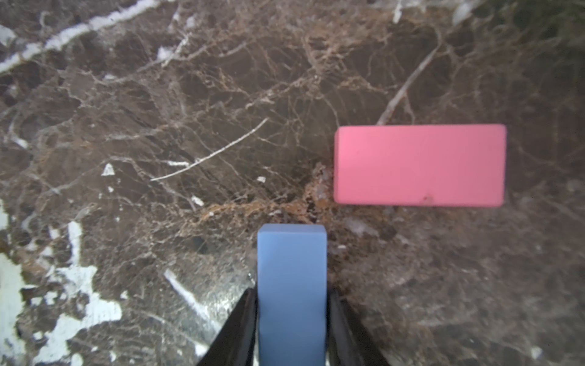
(1) Report the longest visible dimension of the pink block @ (405, 165).
Solution: 6.2 cm
(2) The blue block @ (291, 245) is how far from the pink block @ (405, 165)?
Solution: 5.3 cm
